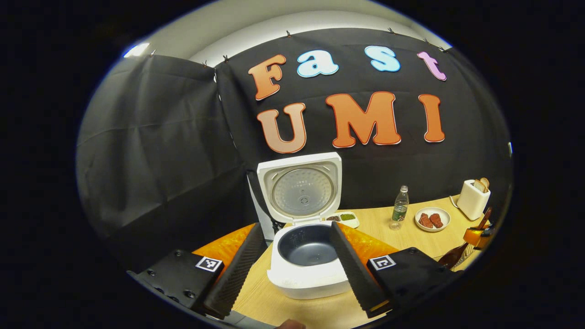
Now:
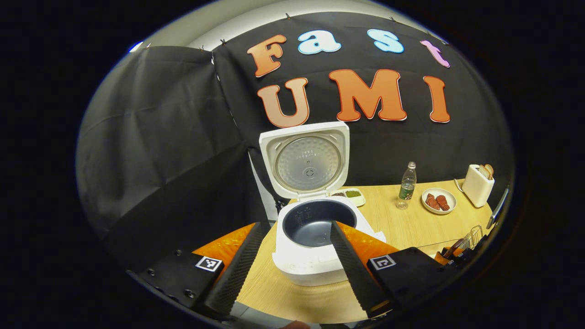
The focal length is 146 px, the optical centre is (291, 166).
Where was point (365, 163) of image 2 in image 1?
[359, 187]
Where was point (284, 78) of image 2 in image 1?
[282, 102]
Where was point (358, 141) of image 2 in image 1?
[353, 167]
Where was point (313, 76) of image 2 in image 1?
[311, 101]
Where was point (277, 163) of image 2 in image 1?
[274, 192]
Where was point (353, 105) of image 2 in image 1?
[348, 131]
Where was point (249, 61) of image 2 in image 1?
[250, 81]
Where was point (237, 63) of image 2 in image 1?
[239, 83]
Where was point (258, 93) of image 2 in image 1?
[258, 117]
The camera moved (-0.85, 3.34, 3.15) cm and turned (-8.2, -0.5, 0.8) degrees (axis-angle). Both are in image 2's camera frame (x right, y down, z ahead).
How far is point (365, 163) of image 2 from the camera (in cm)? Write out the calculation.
In image 1: (359, 187)
Lens distortion: too large to triangulate
Depth by eye ≈ 68.3 cm
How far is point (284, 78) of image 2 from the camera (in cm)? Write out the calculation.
In image 1: (282, 102)
Lens distortion: too large to triangulate
Depth by eye ≈ 66.6 cm
